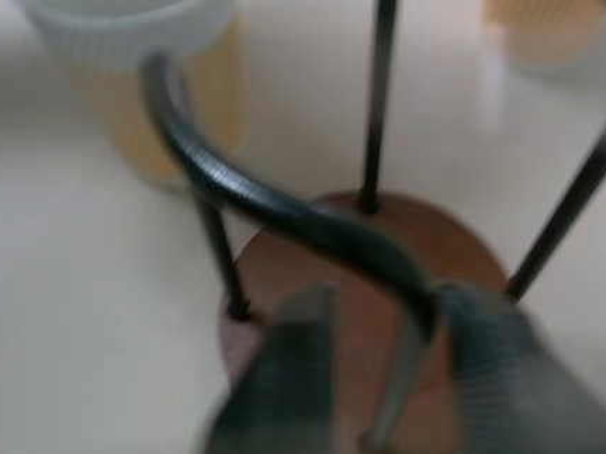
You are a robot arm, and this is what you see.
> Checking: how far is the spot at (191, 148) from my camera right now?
84 millimeters
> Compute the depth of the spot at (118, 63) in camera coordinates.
179 millimeters
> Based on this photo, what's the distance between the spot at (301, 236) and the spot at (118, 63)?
130 millimeters
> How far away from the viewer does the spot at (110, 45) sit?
173 millimeters
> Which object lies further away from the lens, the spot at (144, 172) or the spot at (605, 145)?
The spot at (144, 172)
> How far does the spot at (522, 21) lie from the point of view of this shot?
251 millimeters
